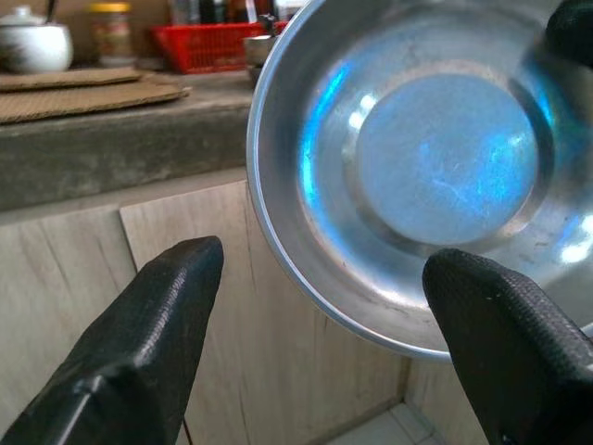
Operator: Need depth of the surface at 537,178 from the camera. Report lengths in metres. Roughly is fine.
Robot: about 0.18 meters
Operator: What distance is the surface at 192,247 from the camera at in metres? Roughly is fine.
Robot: about 0.09 meters
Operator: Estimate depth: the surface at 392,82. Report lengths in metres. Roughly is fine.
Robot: about 0.17 meters
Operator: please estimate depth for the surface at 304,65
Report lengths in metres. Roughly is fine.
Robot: about 0.16 meters
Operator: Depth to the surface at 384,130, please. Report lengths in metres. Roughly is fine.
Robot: about 0.18 meters
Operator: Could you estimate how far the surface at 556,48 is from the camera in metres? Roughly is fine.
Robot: about 0.16 meters
